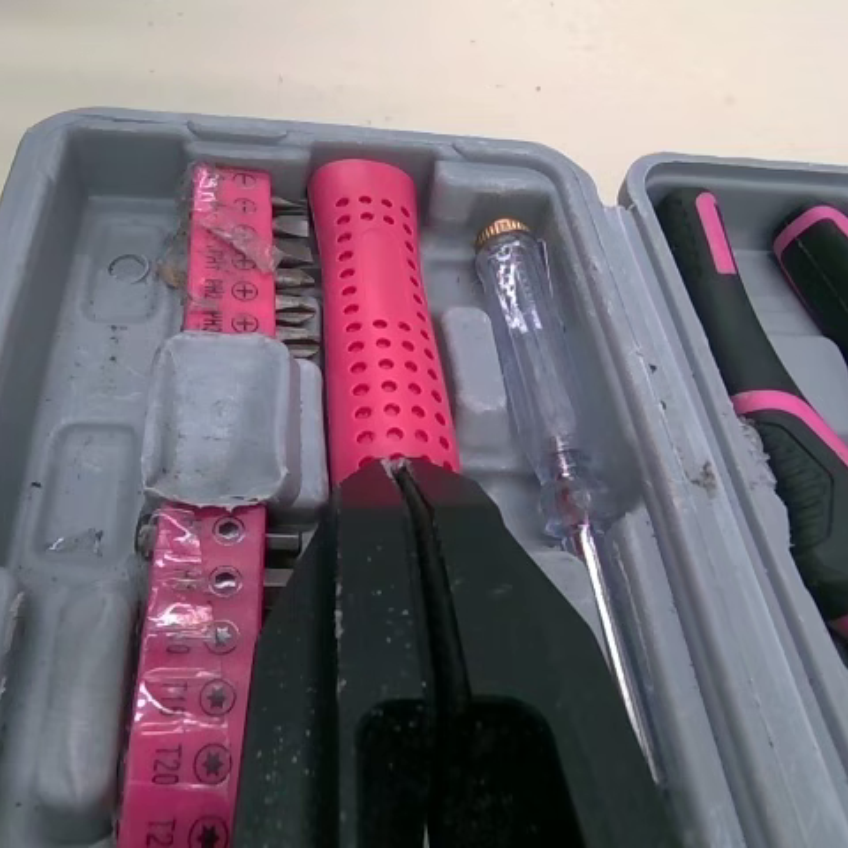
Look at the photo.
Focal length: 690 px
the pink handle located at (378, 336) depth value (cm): 12
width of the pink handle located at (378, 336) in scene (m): 0.02
